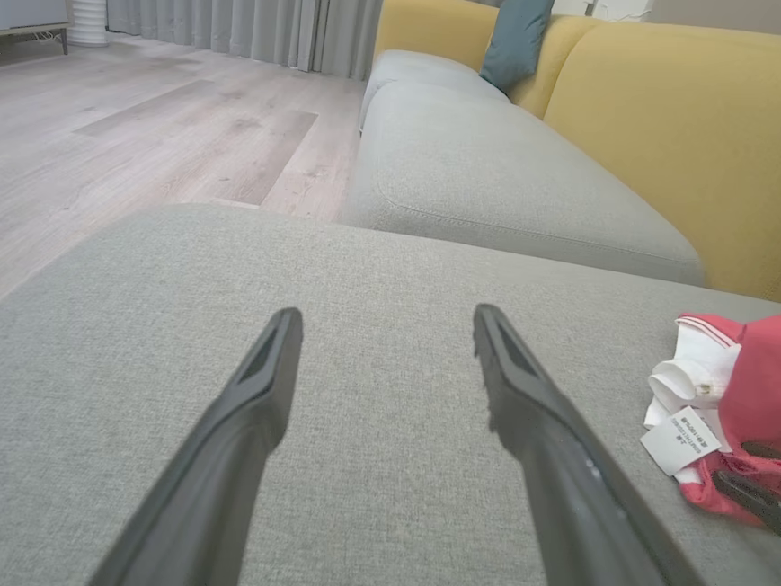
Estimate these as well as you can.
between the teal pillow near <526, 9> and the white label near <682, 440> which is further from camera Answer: The teal pillow
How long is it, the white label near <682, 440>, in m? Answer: 0.034 meters
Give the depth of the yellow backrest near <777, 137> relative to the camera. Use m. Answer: 0.638 meters
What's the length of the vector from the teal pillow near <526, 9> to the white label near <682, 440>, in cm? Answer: 190.7 centimeters
